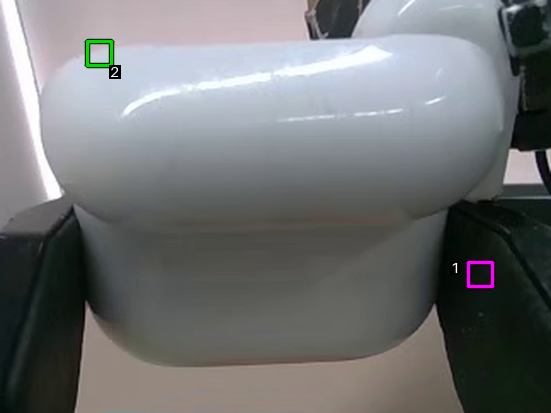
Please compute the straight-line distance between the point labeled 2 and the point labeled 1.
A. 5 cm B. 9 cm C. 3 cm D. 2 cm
A

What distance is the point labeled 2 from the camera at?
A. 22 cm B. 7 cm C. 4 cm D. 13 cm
B

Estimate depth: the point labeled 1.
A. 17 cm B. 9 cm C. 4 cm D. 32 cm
B

